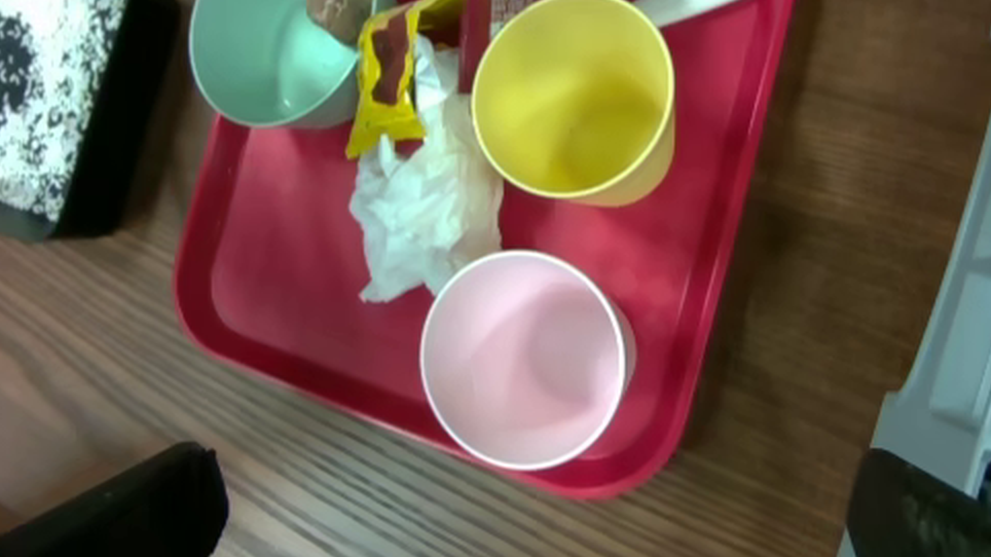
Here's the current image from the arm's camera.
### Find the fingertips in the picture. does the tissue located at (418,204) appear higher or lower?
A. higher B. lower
A. higher

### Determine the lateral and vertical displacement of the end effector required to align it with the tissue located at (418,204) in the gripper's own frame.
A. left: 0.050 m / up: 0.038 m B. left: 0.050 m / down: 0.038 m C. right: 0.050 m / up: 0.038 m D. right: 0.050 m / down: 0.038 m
B. left: 0.050 m / down: 0.038 m

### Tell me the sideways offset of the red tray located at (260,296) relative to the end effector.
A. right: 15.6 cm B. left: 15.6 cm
B. left: 15.6 cm

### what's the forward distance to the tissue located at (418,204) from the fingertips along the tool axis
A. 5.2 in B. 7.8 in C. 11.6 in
B. 7.8 in

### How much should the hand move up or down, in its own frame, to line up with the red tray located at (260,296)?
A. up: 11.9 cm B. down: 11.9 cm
B. down: 11.9 cm

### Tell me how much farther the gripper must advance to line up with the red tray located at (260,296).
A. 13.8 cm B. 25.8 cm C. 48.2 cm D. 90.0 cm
B. 25.8 cm

